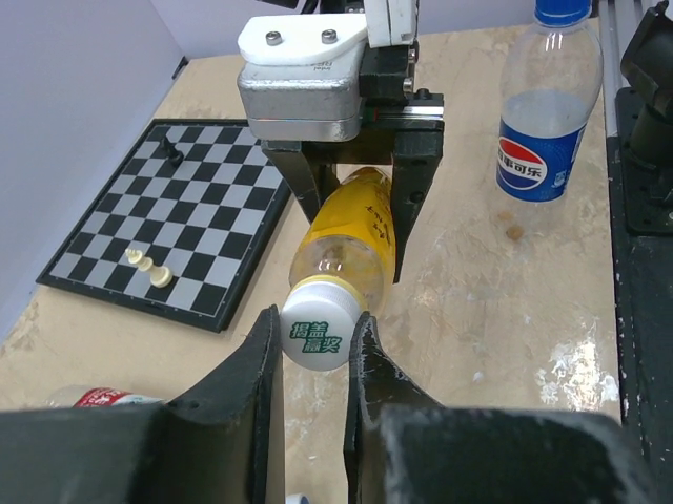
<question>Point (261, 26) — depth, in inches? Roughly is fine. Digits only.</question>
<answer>6</answer>
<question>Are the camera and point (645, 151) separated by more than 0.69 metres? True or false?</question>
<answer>false</answer>
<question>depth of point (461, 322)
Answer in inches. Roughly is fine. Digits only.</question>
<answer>15</answer>
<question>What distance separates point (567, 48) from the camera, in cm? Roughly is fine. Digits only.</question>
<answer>25</answer>
